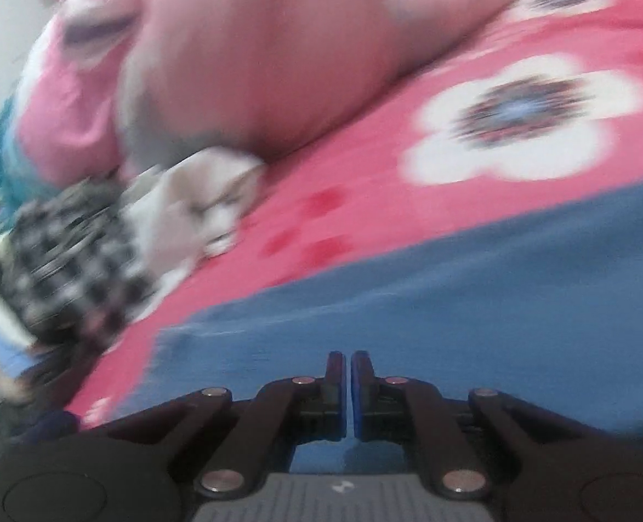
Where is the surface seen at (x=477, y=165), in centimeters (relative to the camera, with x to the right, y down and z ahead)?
(13.5, -8.4, 33.2)

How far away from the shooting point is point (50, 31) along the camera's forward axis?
513 millimetres

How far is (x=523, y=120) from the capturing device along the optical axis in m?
0.334

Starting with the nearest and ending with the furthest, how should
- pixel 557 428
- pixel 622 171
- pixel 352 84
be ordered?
1. pixel 557 428
2. pixel 622 171
3. pixel 352 84

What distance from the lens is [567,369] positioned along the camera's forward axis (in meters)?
0.157

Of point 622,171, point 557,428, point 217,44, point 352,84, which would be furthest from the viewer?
point 352,84

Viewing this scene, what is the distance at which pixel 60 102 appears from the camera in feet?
1.752

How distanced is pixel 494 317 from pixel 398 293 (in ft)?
0.222

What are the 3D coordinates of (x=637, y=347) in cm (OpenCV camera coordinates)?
(14.0, 3.8, 13.9)

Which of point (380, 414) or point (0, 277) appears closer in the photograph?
point (380, 414)

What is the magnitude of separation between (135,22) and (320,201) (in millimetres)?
378

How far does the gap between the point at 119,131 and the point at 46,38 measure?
26.1cm

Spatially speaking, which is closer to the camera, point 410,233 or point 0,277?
point 410,233

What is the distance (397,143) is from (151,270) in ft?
1.227

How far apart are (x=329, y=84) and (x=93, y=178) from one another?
0.424 m

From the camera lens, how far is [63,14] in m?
0.441

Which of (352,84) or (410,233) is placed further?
(352,84)

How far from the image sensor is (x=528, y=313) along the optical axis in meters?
0.188

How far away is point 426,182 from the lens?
362 millimetres

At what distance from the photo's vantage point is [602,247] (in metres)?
0.183

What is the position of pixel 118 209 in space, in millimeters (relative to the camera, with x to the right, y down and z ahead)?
(-329, -84, 603)

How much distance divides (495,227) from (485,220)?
0.033 metres

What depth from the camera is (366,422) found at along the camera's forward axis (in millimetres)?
87
